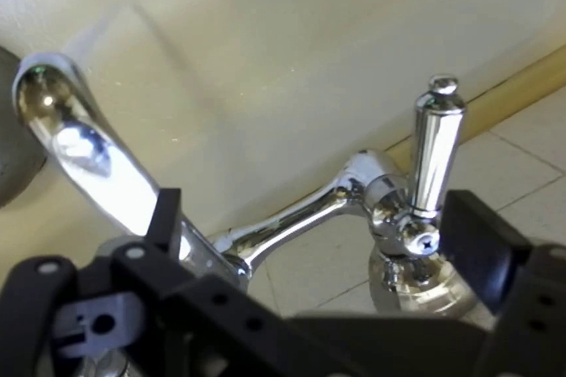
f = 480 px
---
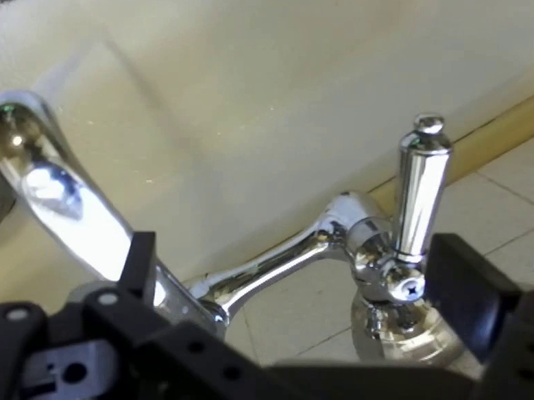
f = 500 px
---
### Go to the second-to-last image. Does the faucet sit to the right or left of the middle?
right

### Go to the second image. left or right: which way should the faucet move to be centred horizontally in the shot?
left

